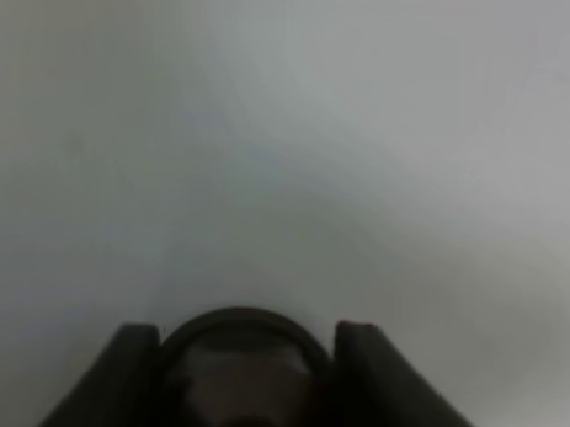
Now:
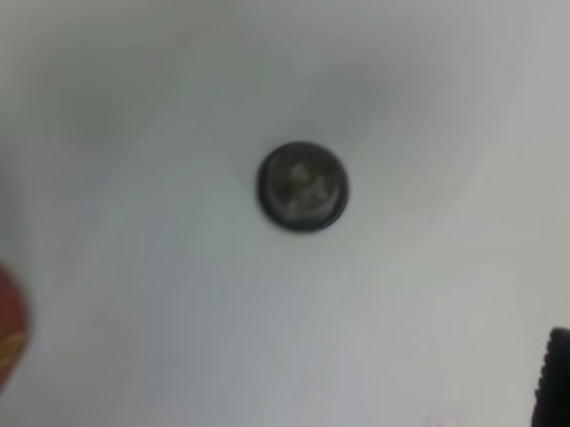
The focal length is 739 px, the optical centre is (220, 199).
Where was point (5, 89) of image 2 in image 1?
out of view
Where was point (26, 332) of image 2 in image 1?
out of view
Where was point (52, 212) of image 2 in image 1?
out of view
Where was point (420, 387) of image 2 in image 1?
out of view
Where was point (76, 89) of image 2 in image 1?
out of view
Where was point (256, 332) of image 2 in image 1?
out of view
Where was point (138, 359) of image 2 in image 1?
out of view
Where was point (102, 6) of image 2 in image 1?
out of view
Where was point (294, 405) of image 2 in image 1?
out of view
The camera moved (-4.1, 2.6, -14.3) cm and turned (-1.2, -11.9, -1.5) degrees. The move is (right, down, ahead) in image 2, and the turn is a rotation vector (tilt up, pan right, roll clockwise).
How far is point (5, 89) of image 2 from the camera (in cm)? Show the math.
Same point in image 1: out of view, so can't triangulate
Estimated depth ≈ 29.9 cm
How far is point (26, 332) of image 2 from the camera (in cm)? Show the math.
Same point in image 1: out of view, so can't triangulate
Estimated depth ≈ 27.9 cm
